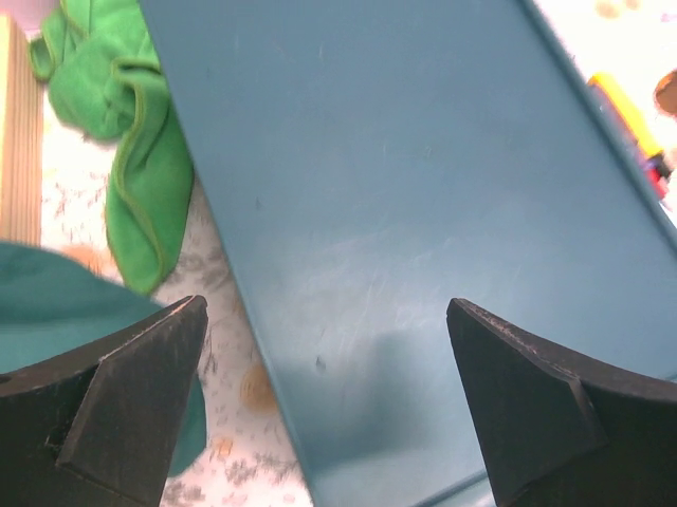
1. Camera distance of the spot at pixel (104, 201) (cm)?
35
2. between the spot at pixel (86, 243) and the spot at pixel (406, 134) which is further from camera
spot at pixel (86, 243)
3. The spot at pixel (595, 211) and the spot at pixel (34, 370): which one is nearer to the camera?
spot at pixel (34, 370)
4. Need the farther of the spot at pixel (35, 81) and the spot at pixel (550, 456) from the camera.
spot at pixel (35, 81)
